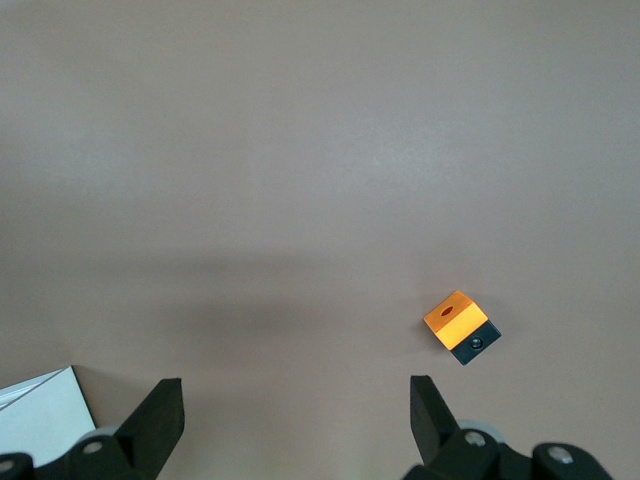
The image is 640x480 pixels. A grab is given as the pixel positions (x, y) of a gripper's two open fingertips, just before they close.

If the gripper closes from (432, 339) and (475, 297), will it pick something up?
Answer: Yes

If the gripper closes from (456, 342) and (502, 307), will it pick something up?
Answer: No

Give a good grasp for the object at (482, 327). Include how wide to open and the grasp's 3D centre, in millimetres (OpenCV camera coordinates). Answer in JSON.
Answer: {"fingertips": [[438, 347], [485, 308]], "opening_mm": 90, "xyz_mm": [208, 129, 575]}

